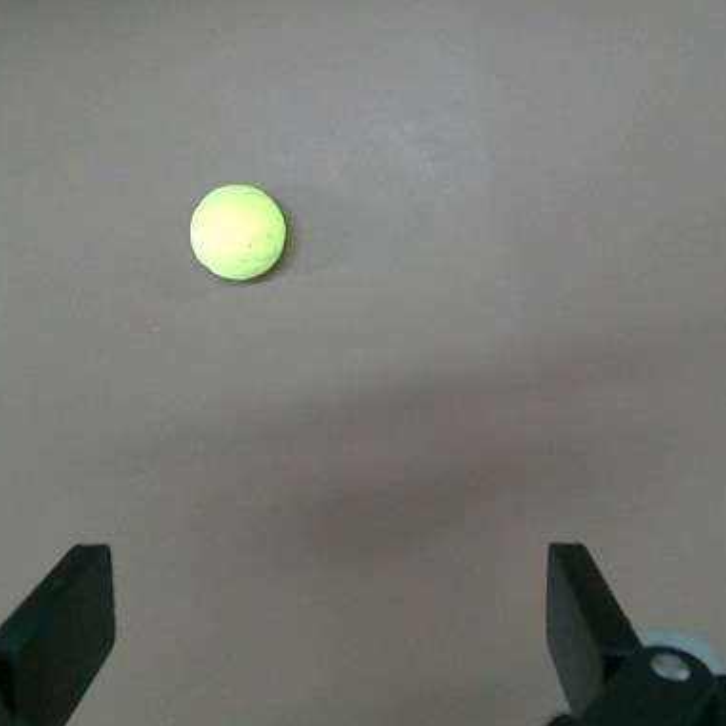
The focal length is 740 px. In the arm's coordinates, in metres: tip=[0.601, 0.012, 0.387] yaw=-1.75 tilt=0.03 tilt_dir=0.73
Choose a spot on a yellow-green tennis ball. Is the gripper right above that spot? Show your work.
Yellow-green tennis ball: pixel (235, 220)
Going straight down, the gripper lands at: (381, 323)
Error right in the image: about -0.107 m
Error up in the image: about 0.083 m
Image right, in the arm's axes = (cos(yaw), sin(yaw)) = (cos(-1.75), sin(-1.75)) = (-0.178, -0.984)
Image up, in the arm's axes = (-sin(yaw), cos(yaw)) = (0.984, -0.178)
Move = error right * image right + error up * image up = -0.107 * (-0.178, -0.984) + 0.083 * (0.984, -0.178) = (0.101, 0.091) m
Goal = tip + move = (0.601, 0.012) + (0.101, 0.091) = (0.702, 0.103) m
Length of the move = sqrt(0.101^2 + 0.091^2) = 0.136 m
Lined up (within 0.02 m)? 0.136 >= 0.02, so no
